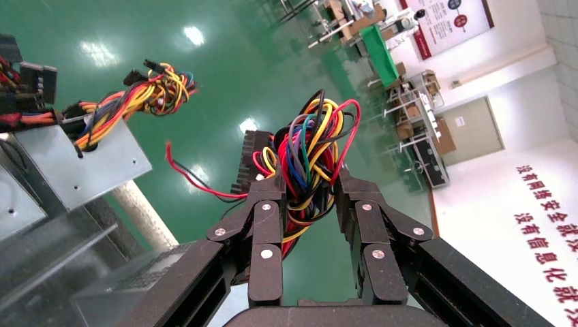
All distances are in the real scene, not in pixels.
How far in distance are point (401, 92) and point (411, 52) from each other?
0.875 meters

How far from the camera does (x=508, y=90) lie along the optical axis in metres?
5.394

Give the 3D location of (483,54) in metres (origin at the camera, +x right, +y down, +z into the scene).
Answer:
(3.572, -2.079, 5.461)

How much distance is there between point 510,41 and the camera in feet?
17.139

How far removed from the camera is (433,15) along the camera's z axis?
5552 millimetres

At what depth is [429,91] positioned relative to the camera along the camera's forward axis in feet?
19.331

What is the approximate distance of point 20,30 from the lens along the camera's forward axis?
1134 millimetres

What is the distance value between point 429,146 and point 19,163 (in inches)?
253.11

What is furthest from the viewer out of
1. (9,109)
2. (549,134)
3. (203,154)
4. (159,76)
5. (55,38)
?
(549,134)

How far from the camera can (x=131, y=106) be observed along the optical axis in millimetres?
279

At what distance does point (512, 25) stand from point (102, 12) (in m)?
6.276

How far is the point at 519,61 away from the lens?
5.212 metres

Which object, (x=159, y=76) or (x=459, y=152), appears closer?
(x=159, y=76)

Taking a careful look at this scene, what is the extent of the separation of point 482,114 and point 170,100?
6701 mm

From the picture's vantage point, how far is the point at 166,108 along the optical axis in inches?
13.61

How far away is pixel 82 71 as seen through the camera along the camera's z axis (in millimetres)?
1293

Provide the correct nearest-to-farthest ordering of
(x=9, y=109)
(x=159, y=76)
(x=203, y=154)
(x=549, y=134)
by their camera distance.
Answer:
(x=9, y=109), (x=159, y=76), (x=203, y=154), (x=549, y=134)

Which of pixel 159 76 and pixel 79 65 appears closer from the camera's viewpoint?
pixel 159 76

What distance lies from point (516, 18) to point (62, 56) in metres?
6.529

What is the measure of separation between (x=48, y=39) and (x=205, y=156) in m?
0.877

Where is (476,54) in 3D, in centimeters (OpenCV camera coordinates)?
(347.0, -209.4, 550.2)

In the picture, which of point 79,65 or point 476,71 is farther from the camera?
point 476,71

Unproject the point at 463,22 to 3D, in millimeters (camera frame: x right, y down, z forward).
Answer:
(3156, -2655, 5399)
